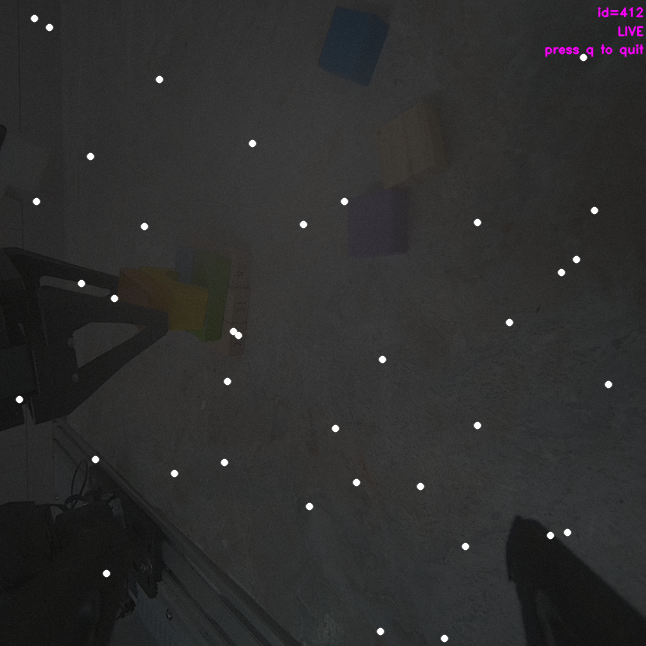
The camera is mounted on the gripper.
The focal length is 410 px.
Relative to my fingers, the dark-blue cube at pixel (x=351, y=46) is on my right.
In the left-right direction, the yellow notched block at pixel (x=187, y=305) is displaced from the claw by 9cm to the left.
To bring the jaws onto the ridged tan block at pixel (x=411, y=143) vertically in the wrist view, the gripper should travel 7cm up.
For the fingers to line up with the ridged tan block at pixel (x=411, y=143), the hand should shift 5cm to the right.
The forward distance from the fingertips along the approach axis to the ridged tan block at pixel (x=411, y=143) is 15cm.
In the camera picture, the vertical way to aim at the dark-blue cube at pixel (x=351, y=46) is up.
